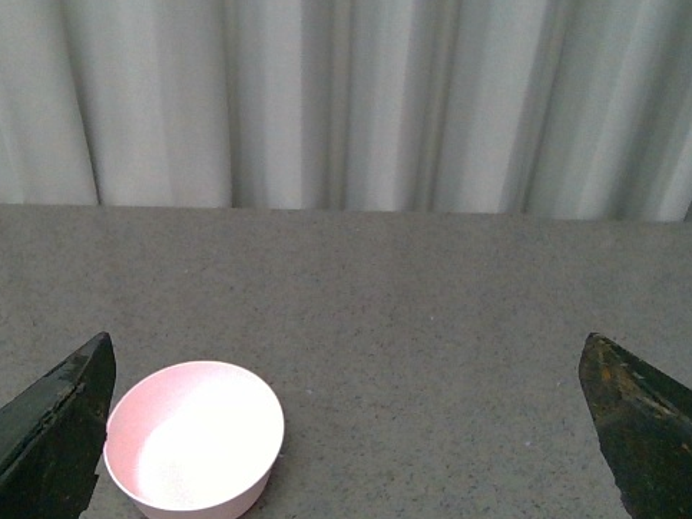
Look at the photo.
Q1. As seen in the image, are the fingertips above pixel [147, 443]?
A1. yes

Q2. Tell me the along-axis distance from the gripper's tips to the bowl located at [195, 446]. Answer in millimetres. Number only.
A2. 209

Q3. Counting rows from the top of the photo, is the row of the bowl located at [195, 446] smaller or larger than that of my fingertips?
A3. larger

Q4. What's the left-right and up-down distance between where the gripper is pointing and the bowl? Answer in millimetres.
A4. left 79, then down 293

